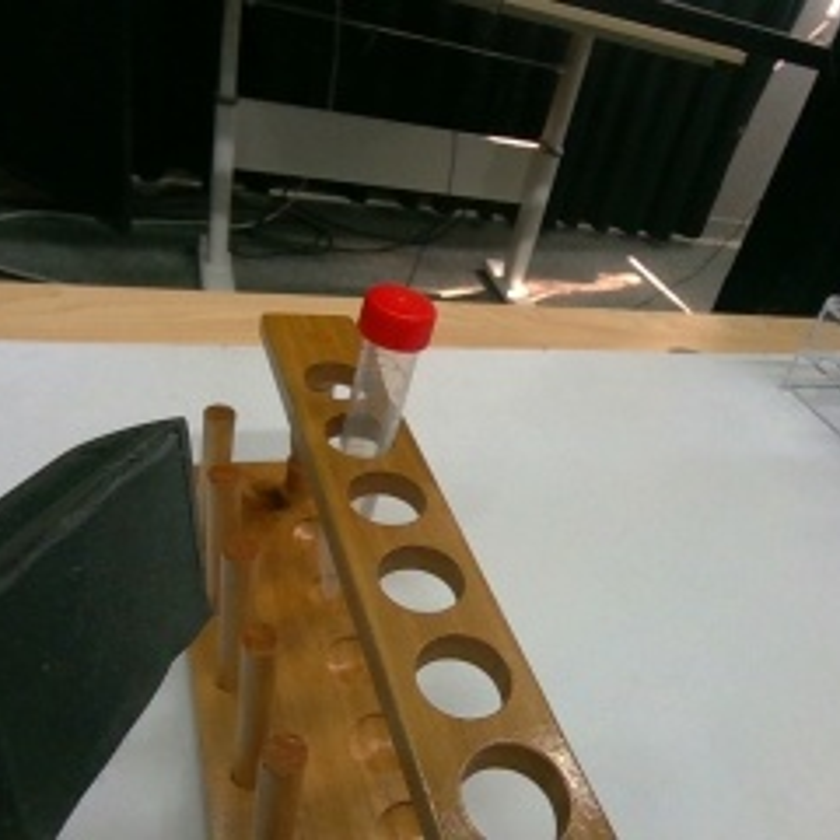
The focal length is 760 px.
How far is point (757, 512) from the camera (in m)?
0.412
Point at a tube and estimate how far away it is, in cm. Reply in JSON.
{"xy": [383, 376], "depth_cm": 21.7}
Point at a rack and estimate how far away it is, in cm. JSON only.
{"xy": [442, 614], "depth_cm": 18.7}
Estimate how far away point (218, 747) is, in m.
0.218
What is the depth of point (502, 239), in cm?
233.9
